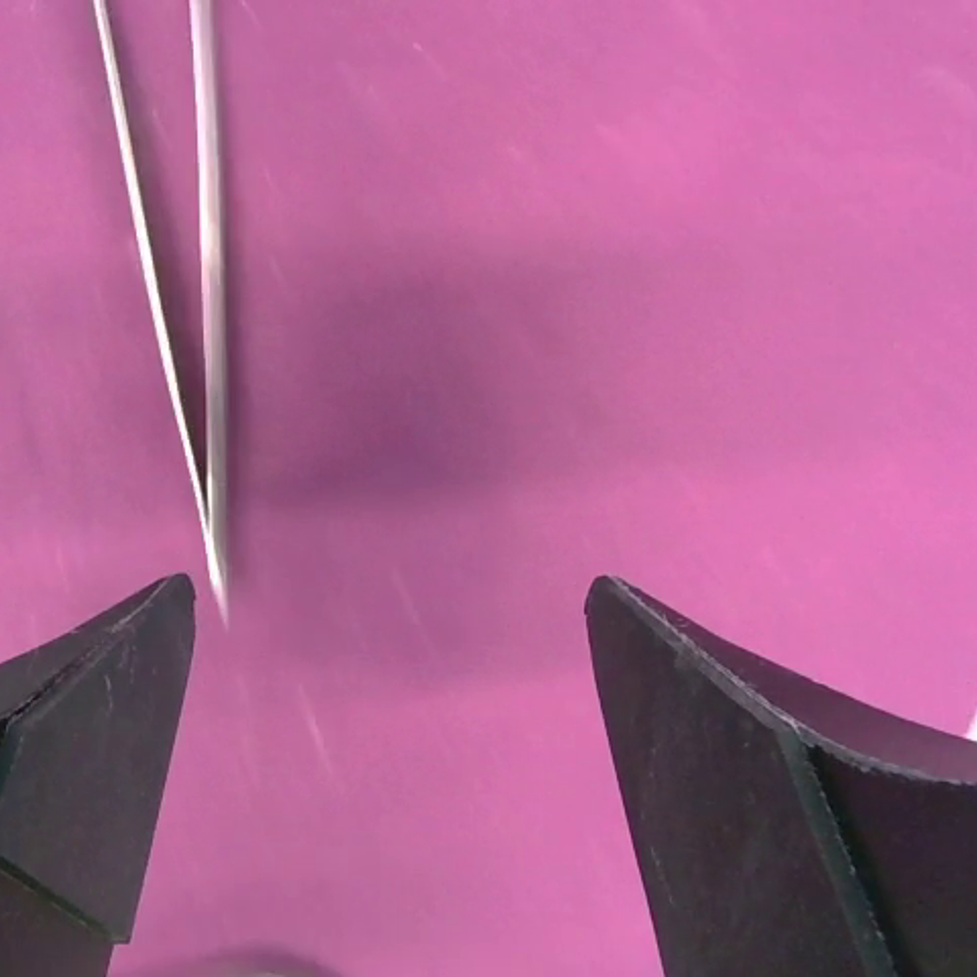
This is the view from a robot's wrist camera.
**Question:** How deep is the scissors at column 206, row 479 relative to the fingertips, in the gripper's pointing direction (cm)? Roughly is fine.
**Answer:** approx. 3 cm

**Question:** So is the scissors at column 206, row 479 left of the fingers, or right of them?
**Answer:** left

